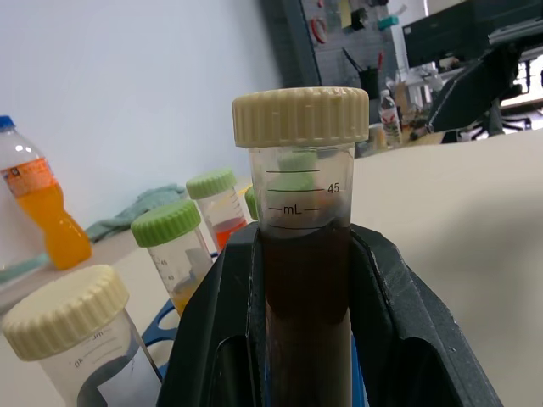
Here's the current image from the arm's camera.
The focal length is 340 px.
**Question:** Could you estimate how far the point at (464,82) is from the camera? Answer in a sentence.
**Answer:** Its depth is about 0.181 meters.

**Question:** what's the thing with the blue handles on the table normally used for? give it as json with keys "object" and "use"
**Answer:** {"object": "scissors", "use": "cutting things like paper or tape"}

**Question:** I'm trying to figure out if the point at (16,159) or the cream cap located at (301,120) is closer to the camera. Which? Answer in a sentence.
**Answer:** The cream cap located at (301,120) sits closer.

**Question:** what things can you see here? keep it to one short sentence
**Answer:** a tube of dark liquid between black gripper fingers, a few other capped containers, an orange drink bottle, a greenish cloth and a monitor in the background.

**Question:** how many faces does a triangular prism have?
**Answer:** five faces

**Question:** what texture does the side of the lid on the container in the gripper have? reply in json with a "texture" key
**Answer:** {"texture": "vertical ridges"}

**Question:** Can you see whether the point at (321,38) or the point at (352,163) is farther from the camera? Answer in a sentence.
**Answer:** That's the point at (321,38).

